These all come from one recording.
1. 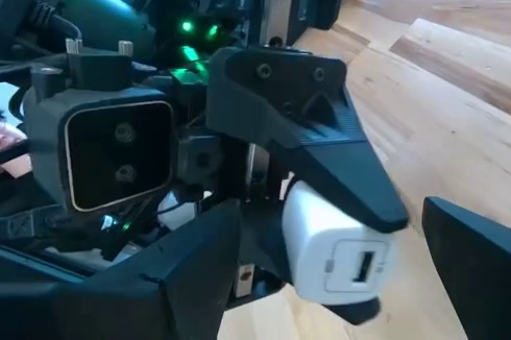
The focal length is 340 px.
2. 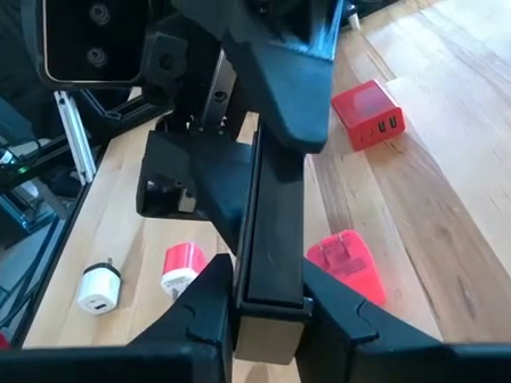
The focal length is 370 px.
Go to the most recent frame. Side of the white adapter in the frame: left.
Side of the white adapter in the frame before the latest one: right.
